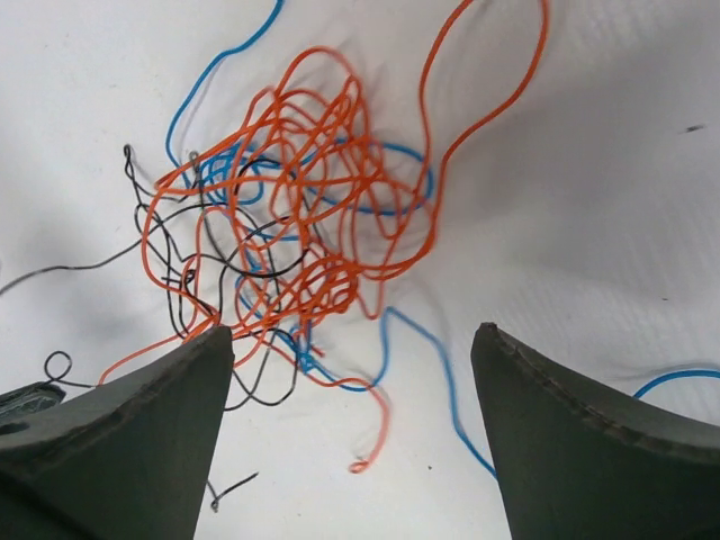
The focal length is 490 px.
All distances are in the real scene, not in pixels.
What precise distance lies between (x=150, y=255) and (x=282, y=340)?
10.8 cm

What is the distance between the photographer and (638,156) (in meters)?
0.14

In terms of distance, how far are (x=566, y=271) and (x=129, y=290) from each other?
287 mm

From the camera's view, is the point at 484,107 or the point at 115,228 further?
the point at 115,228

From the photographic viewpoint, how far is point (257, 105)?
21.1 centimetres

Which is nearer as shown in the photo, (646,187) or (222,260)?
(646,187)

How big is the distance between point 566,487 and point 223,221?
21.2 centimetres

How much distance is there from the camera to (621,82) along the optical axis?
0.14m

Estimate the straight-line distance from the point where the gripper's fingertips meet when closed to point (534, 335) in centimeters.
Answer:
7.9

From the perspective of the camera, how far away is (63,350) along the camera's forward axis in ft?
1.48

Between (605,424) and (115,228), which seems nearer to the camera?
(605,424)

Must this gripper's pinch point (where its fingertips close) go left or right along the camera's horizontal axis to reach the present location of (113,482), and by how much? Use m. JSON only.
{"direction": "left", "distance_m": 0.036}

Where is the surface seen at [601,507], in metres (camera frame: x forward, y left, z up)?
(0.072, -0.036, -0.035)

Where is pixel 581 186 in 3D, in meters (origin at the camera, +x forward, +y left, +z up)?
(0.156, -0.071, 0.027)

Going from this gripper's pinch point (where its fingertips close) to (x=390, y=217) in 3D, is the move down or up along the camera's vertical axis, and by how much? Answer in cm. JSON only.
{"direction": "up", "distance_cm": 4.0}

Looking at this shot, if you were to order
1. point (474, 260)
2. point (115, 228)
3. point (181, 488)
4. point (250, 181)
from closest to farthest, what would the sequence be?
point (181, 488) < point (474, 260) < point (250, 181) < point (115, 228)

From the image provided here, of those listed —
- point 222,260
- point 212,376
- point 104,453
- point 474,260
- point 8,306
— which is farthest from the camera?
point 8,306

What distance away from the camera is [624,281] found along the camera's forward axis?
0.529ft

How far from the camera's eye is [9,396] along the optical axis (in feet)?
0.87

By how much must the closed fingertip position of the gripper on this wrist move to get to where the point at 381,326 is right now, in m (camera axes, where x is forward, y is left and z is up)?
(0.077, -0.012, -0.007)

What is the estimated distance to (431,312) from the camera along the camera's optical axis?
20.8 cm

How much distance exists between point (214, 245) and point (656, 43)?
216mm

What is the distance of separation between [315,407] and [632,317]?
17.7cm

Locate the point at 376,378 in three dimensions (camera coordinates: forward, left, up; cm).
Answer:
(24.4, -0.8, -5.5)

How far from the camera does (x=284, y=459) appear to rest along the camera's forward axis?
1.059 feet

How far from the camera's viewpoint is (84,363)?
0.44m

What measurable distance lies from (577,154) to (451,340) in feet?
0.30
